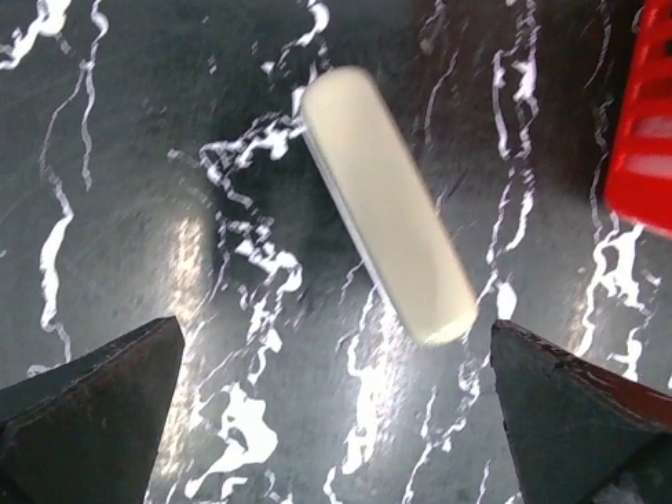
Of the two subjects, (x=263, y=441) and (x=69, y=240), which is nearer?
(x=69, y=240)

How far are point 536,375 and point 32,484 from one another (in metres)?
0.094

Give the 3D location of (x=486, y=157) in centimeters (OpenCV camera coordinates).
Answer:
(6.5, -4.1, 23.2)

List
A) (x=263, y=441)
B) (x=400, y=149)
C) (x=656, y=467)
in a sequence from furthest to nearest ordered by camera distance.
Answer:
(x=263, y=441) > (x=400, y=149) > (x=656, y=467)

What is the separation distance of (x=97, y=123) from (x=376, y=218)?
0.121 metres

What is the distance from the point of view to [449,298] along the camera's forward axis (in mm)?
188

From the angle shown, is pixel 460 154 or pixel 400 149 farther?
pixel 460 154

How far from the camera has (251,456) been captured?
0.247 meters

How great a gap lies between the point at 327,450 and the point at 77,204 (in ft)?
0.508

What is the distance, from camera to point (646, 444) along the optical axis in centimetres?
7.2

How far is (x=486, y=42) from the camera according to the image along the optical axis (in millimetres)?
224

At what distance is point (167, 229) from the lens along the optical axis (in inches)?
8.91

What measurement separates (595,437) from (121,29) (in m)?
0.214

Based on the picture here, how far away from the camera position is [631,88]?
0.215m

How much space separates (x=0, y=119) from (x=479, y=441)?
9.93 inches

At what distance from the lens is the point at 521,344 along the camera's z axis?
12.2 centimetres

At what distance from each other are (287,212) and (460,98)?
0.289 ft

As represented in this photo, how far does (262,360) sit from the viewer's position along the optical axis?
239 millimetres

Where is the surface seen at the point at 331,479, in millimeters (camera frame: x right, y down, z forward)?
(-2, 108, 253)

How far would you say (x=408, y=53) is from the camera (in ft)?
0.729

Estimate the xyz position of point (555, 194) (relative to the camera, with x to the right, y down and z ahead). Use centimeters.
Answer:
(9.8, -2.5, 23.8)

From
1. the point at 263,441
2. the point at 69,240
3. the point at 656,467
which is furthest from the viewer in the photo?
the point at 263,441

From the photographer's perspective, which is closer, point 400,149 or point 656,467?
point 656,467
